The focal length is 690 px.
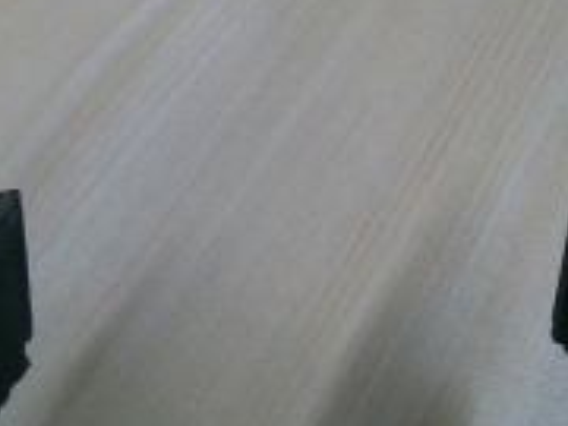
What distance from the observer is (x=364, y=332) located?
127 mm

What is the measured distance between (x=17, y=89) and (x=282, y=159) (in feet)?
0.19

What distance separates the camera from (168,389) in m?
0.12

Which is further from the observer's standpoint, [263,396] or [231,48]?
[231,48]

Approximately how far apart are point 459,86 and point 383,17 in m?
0.02

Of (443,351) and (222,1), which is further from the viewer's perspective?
(222,1)

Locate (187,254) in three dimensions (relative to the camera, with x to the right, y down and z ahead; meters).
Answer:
(-0.018, 0.008, 0.129)

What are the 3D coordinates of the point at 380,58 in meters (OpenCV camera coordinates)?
(0.021, -0.035, 0.153)

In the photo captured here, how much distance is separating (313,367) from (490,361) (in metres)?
0.03

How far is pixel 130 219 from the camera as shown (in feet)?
0.43

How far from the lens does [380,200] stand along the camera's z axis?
13.8 cm

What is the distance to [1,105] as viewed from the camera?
0.14 metres

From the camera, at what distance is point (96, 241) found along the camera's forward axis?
128 mm

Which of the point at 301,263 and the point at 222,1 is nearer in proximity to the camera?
the point at 301,263

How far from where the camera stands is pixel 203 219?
13.2 centimetres

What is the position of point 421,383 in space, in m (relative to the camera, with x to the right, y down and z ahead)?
(0.024, 0.030, 0.124)

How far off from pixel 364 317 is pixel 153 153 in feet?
0.17

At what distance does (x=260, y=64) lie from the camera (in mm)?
149

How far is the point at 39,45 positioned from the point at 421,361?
101 millimetres

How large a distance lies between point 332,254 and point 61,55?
0.07m

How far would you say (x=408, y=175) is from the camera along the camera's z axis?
14.2 centimetres
